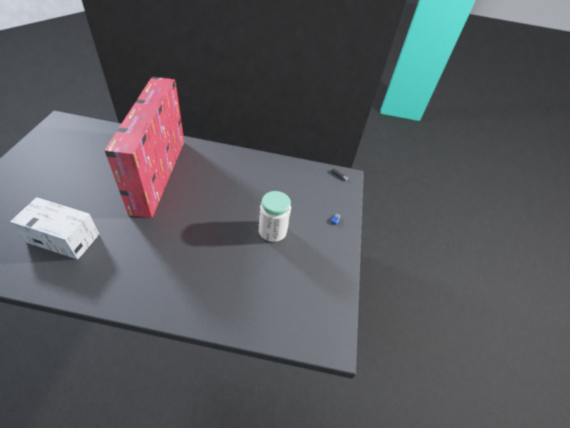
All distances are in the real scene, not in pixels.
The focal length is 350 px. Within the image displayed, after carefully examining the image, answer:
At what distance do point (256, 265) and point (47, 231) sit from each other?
421mm

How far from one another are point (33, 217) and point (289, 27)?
2.741ft

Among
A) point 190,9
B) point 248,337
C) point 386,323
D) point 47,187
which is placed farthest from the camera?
point 386,323

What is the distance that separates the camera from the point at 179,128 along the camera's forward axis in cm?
95.8

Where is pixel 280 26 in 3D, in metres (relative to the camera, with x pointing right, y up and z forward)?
(-0.014, 0.557, 1.038)

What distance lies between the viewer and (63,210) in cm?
72.3

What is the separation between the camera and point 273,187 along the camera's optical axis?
0.930 metres

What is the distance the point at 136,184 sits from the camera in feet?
2.428

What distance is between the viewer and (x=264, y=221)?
76.4 cm

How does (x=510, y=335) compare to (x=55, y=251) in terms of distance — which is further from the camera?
(x=510, y=335)

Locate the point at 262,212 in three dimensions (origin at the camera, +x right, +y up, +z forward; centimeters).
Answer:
(-4.9, 0.2, 75.3)

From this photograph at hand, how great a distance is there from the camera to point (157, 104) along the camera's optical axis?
79.1 centimetres

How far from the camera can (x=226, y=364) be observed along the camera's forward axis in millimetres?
1349

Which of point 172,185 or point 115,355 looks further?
point 115,355

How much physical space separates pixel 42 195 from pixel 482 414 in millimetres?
1635

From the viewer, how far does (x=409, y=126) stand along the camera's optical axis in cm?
255.7

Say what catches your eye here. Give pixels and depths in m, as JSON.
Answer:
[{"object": "jar", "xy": [274, 216], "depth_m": 0.744}, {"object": "box", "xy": [55, 227], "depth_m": 0.694}]

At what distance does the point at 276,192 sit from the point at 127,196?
331 millimetres
